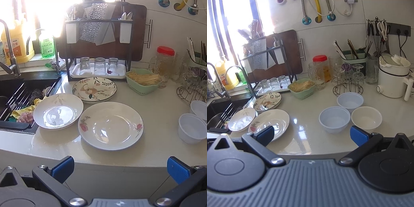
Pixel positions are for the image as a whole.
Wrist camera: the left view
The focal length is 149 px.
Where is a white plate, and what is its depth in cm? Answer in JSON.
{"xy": [58, 111], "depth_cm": 52.0}
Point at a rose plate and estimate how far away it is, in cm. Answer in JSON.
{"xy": [111, 125], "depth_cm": 48.5}
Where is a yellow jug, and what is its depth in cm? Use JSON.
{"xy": [17, 47], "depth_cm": 63.9}
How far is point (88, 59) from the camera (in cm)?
66.2
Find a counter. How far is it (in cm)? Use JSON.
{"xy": [161, 125], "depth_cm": 51.3}
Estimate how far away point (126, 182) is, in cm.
46.7
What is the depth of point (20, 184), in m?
0.064
